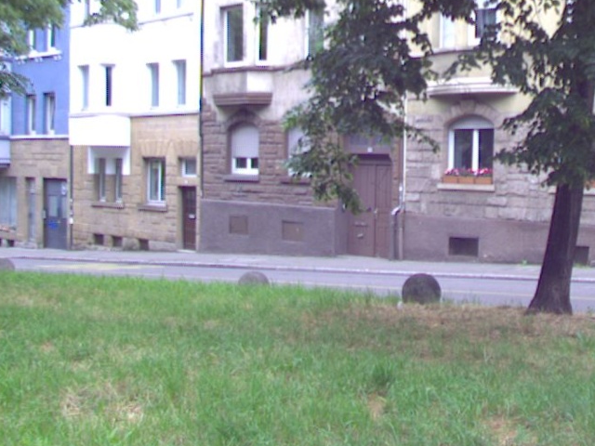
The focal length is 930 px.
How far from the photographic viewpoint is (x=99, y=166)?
36.0 m

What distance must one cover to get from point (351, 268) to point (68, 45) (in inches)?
761

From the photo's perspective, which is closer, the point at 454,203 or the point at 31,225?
the point at 454,203

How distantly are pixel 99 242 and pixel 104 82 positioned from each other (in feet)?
19.9

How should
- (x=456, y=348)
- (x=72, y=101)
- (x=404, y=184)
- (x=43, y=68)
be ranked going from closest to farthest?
(x=456, y=348)
(x=404, y=184)
(x=72, y=101)
(x=43, y=68)

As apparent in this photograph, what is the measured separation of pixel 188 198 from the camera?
32.0 m

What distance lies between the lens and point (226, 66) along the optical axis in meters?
29.1

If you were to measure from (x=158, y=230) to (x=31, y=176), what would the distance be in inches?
378

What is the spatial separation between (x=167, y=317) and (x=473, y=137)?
54.3ft

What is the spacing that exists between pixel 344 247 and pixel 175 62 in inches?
392

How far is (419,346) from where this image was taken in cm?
749

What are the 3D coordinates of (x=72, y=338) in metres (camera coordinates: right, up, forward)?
(-2.04, -1.03, 8.86)

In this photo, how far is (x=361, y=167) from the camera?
975cm

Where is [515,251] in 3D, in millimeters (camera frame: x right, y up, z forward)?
(5080, -648, 21160)

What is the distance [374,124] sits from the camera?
8626 millimetres

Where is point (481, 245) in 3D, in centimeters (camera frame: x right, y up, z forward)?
(443, -54, 2190)

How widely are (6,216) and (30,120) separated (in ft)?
15.4

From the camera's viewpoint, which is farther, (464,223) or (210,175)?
(210,175)

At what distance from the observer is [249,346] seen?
761 centimetres

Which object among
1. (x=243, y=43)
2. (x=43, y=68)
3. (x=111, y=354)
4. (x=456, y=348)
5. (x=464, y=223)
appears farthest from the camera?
(x=43, y=68)

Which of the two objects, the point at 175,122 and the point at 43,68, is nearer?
the point at 175,122

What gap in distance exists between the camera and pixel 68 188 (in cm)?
3734

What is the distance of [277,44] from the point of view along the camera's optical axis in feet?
90.8
